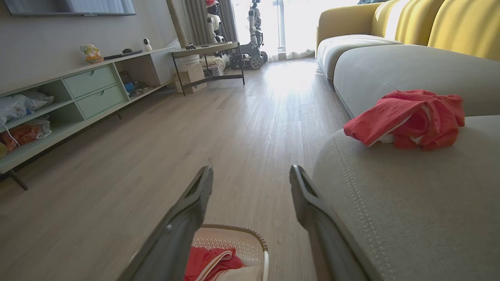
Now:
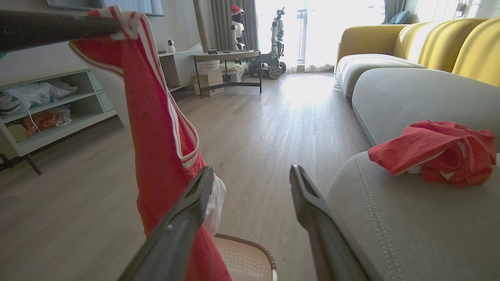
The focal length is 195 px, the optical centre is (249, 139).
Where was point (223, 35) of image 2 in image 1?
[200, 29]
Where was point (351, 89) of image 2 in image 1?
[332, 72]
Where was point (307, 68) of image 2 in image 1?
[288, 55]
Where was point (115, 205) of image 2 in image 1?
[105, 212]
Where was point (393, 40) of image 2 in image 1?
[369, 19]
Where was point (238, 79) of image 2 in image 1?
[220, 73]
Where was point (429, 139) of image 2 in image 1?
[396, 106]
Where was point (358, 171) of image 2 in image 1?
[336, 147]
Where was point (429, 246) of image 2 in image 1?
[402, 206]
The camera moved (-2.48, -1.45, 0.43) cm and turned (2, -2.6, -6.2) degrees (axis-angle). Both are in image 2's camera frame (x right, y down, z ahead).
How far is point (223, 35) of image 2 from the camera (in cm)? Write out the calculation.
Match in image 1: (200, 29)
Lens distortion: small
With the camera's turn undone = (200, 29) rotated by (-2, 2.6, 6.2) degrees = (222, 35)
Parallax in x = 222 - 223 = -1 px, too small to triangulate
Depth ≈ 350.2 cm
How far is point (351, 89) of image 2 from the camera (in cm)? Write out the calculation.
Match in image 1: (332, 72)
Lens distortion: small
With the camera's turn undone = (332, 72) rotated by (-2, 2.6, 6.2) degrees = (348, 88)
Parallax in x = 348 - 351 = -3 px, too small to triangulate
Depth ≈ 165.7 cm
